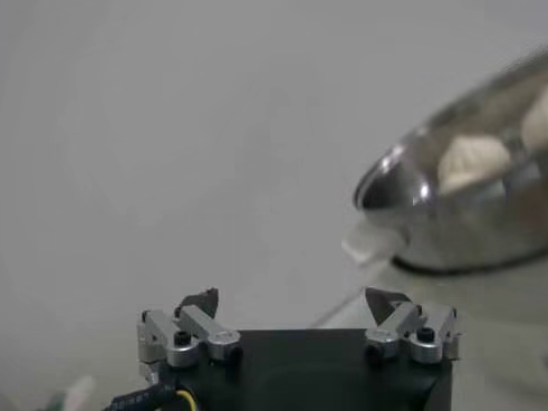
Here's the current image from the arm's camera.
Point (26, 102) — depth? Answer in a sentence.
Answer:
Point (26, 102) lies at roughly 61.8 centimetres from the camera.
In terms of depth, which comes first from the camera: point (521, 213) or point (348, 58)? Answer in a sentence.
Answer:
Depth-wise, of point (521, 213) and point (348, 58), the nearer is point (521, 213).
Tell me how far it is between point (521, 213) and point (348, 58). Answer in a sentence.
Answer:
Between point (521, 213) and point (348, 58), the distance is 47.2 centimetres.
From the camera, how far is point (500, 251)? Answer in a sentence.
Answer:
The picture puts point (500, 251) at a depth of 26.5 centimetres.
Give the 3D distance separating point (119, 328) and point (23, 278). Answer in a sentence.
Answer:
The segment joining point (119, 328) and point (23, 278) has a length of 19.1 centimetres.
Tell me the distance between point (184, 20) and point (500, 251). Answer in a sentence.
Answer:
The distance from point (184, 20) to point (500, 251) is 58.8 centimetres.
